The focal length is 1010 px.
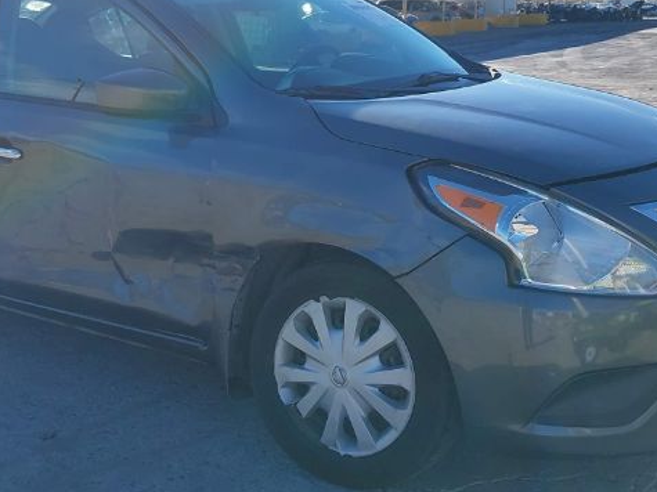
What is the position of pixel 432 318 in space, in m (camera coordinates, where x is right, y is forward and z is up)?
(0.29, 2.91, -0.21)

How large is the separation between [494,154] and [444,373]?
663 mm

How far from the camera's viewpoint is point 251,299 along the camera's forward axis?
3.34 meters

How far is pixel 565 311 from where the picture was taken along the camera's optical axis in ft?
9.14

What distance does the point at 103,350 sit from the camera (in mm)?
4464

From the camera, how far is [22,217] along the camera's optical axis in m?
3.85

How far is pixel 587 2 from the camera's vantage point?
200 feet

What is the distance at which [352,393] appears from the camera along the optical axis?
10.3 feet

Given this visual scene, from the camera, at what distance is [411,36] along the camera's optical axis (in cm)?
450

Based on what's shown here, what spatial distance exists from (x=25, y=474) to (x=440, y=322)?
150 centimetres

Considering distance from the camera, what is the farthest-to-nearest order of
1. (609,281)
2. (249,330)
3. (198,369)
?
(198,369), (249,330), (609,281)

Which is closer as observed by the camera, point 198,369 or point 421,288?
point 421,288

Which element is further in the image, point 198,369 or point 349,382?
point 198,369

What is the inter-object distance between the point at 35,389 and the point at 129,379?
1.25 ft

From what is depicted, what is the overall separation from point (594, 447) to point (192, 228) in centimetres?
143

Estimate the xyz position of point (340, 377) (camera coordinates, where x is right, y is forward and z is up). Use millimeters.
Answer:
(37, 3161, -409)

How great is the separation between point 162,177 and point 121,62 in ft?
1.87

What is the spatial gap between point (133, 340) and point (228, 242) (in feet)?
2.07

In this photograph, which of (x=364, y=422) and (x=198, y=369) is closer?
(x=364, y=422)

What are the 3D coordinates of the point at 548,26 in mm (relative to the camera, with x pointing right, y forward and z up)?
(9985, 46246, 9987)

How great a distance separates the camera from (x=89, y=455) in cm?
349

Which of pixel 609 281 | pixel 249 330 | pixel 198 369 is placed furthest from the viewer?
pixel 198 369

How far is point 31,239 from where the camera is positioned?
12.6 ft
